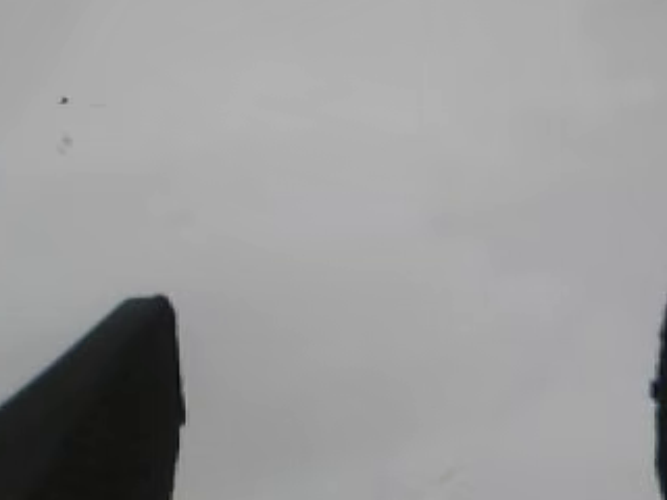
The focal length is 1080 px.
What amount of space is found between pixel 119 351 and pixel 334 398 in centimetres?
15.7

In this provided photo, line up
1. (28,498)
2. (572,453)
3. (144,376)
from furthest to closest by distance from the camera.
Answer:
(572,453) → (144,376) → (28,498)

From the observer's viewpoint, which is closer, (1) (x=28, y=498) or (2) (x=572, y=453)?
(1) (x=28, y=498)

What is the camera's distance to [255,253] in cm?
28.2

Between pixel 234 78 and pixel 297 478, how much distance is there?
11.7cm

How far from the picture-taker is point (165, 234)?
0.286 metres

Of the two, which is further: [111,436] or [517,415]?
[517,415]

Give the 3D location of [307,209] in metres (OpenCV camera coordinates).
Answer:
(-0.007, -0.011, 0.287)

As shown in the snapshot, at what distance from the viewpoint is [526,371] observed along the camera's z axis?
26.1cm

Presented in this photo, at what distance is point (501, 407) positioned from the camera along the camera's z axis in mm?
258

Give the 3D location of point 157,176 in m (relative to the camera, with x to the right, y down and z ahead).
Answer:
(-0.047, -0.020, 0.295)

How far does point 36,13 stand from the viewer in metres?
0.326

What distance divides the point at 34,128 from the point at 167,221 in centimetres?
5.1

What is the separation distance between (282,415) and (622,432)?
7.9cm

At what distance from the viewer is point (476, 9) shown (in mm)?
316

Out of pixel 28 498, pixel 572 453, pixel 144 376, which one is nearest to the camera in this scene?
pixel 28 498

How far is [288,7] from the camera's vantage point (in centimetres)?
32.2

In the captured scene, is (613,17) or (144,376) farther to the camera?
(613,17)

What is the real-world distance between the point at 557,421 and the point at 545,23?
122 mm

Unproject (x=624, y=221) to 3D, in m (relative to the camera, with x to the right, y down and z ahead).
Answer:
(0.076, -0.007, 0.279)

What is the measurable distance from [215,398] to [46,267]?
0.058 m

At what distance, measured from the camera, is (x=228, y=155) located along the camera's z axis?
0.297 metres

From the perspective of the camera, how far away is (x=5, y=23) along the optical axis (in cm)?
32.5
